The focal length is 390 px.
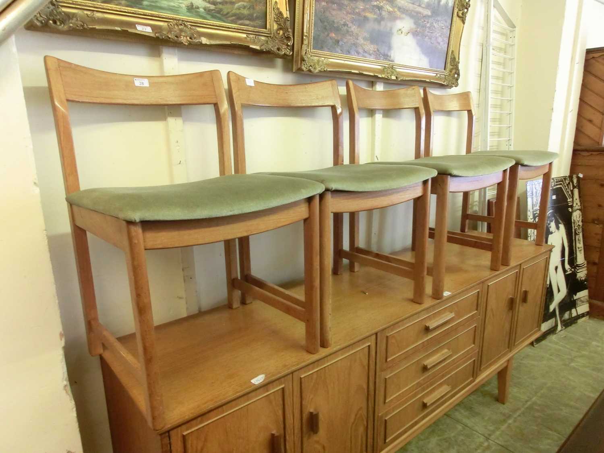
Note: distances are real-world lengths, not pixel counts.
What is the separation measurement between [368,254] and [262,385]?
83 centimetres

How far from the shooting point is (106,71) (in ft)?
3.51

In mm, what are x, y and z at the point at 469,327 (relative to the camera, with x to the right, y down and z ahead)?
(630, 379, 1482)

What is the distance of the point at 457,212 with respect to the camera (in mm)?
2348

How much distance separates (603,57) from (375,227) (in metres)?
1.94

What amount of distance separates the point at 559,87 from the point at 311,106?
1847mm

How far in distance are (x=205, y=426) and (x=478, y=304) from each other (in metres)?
1.12

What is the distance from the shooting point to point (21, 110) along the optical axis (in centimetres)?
82

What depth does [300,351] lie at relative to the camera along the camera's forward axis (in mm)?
1014

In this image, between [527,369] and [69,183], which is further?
[527,369]

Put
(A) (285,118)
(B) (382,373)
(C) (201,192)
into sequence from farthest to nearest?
(A) (285,118) → (B) (382,373) → (C) (201,192)

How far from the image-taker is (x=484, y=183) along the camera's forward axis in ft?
4.70

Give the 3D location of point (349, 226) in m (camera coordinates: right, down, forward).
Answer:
(0.20, 0.00, 1.69)

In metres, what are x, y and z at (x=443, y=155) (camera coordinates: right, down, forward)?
(0.76, -0.38, 2.12)

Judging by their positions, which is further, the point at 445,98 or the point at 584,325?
the point at 584,325

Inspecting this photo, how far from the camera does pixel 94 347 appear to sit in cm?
104

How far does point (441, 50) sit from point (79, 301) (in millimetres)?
1909

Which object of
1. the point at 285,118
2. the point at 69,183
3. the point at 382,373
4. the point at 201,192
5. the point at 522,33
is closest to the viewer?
the point at 201,192

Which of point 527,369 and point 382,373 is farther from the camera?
point 527,369

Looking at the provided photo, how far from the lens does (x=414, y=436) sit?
132cm

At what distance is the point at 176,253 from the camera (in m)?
1.28

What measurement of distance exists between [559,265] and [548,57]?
4.13ft

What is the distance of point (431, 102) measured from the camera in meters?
1.87
